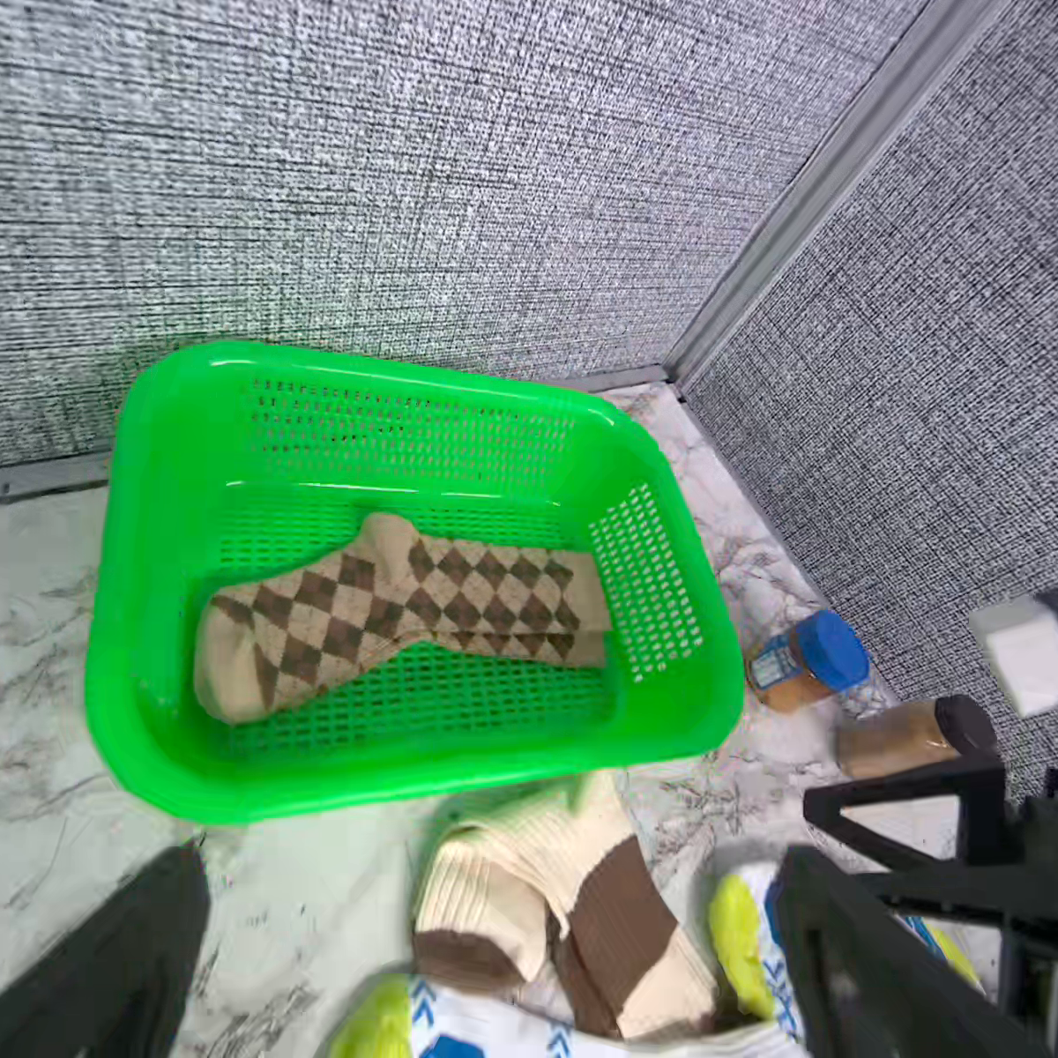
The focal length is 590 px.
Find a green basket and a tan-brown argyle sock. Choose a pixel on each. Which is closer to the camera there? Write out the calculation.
Green basket: at (270, 443), depth ~ 41.0 cm
Tan-brown argyle sock: at (294, 633), depth ~ 36.6 cm
Depths: 36.6 < 41.0
Closer to the camera: tan-brown argyle sock
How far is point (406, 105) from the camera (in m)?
0.348
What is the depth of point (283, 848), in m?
0.328
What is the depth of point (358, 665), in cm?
38.0
